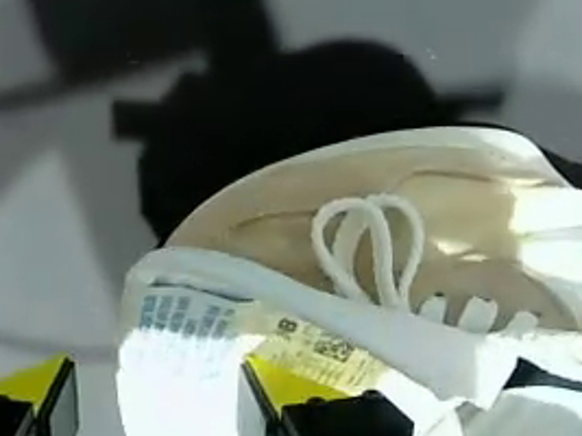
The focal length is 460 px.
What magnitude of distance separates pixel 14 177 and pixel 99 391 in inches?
4.64

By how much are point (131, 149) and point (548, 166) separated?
0.544 feet

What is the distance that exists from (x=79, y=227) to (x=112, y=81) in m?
0.067

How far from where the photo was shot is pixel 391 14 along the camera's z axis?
6.13 inches

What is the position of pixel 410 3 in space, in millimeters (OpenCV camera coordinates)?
(48, -77, 154)

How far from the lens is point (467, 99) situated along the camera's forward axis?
0.162 meters

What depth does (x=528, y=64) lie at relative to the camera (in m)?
0.156

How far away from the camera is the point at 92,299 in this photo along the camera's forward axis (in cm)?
19.8

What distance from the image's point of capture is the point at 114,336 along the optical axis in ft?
0.662

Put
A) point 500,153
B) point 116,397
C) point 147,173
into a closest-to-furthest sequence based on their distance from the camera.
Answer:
point 500,153, point 147,173, point 116,397

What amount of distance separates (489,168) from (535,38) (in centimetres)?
5.6

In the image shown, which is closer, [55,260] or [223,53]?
[223,53]

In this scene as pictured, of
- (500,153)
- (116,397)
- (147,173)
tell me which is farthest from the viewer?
(116,397)

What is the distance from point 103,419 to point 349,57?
214mm

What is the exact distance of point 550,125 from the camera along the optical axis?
0.530 ft

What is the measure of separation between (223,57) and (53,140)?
0.273 ft

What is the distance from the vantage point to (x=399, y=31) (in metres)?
0.157

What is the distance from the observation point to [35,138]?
0.585ft

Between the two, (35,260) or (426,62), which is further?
(35,260)

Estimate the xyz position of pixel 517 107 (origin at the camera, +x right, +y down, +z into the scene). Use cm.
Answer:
(9.1, -4.0, 16.1)

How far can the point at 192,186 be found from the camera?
0.587ft

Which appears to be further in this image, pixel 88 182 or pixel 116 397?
pixel 116 397

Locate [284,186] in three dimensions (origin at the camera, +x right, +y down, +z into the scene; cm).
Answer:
(-0.2, -1.0, 15.3)
